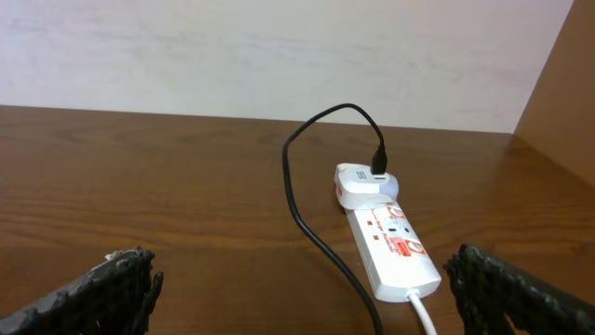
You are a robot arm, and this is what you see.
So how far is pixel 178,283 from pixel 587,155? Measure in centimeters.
Roughly 67.4 centimeters.

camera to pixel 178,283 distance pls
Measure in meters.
It's about 0.274 meters away.

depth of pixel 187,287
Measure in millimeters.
About 272 millimeters from the camera.

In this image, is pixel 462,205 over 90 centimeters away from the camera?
no

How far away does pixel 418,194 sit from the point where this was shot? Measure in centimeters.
Close to 43.5 centimeters.

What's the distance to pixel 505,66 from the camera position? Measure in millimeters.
The camera is 601 millimeters from pixel 505,66.

